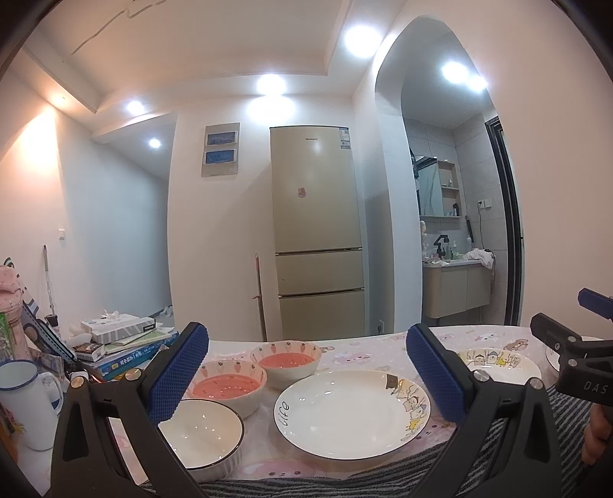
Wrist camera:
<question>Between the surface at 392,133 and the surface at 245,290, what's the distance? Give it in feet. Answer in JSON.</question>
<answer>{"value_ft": 5.4}</answer>
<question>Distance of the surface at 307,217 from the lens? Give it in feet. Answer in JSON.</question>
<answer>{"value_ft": 4.5}</answer>
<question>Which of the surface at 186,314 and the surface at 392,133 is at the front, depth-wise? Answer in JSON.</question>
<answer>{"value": "surface at 392,133"}</answer>
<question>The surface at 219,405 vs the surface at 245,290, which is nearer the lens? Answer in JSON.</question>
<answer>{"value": "surface at 219,405"}</answer>
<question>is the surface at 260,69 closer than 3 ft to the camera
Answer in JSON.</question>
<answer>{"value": false}</answer>
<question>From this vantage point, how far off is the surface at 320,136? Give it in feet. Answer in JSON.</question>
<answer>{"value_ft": 4.5}</answer>
